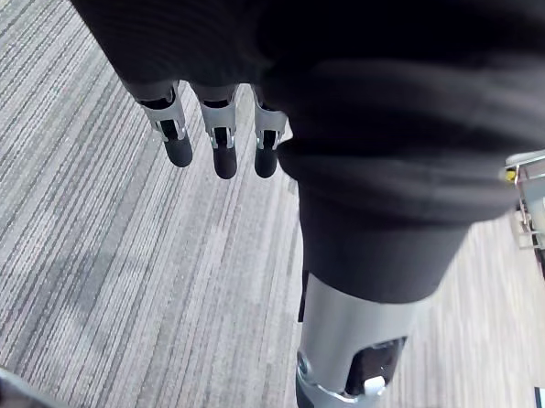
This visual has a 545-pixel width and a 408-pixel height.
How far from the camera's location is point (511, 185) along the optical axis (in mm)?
63

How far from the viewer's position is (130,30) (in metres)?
0.068

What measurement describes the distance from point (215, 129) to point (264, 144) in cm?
2.8

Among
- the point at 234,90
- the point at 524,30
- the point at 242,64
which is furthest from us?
the point at 234,90

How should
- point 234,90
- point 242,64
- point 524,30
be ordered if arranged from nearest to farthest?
point 524,30
point 242,64
point 234,90

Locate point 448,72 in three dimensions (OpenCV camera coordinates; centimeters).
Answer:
(3.3, -2.4, 5.1)

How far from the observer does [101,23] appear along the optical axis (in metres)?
0.067

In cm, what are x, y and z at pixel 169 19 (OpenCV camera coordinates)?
(-2.3, -4.1, 6.3)

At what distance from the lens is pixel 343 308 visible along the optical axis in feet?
0.253

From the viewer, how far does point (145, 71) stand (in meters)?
0.081

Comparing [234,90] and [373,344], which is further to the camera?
[234,90]

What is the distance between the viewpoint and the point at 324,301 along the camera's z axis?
0.080 meters

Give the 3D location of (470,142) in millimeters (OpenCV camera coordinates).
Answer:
(39, -12, 54)

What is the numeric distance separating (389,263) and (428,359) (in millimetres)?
919

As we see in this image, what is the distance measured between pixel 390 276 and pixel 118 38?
0.090 meters

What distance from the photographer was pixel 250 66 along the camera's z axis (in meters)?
0.070

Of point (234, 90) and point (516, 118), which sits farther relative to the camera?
point (234, 90)

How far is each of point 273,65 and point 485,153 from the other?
0.049 metres

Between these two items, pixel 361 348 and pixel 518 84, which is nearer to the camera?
pixel 518 84

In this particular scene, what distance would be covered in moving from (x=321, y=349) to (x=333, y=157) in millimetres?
64

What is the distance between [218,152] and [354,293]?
12.4 centimetres

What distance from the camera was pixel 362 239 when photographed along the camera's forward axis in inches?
2.53

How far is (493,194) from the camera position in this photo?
0.061 meters
